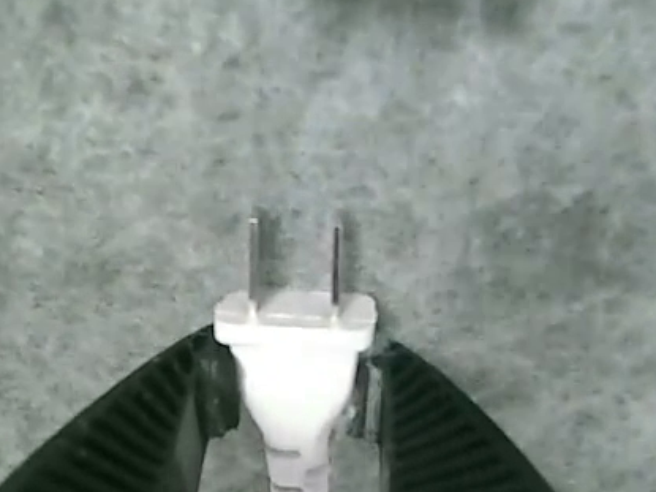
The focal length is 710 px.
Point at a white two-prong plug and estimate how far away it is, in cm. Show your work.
Position in the image: (296, 340)
Endpoints: (231, 350), (353, 383)
Size in the image = √((353 − 231)² + (383 − 350)²) = 126 px
Actual size ≈ 2.0 cm
Distance from the camera = focal length × actual size ÷ size in the image = 710 × 2.0 ÷ 126 = 11.3 cm
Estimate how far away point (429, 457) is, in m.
0.093
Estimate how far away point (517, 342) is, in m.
0.117
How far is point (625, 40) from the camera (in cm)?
9.6
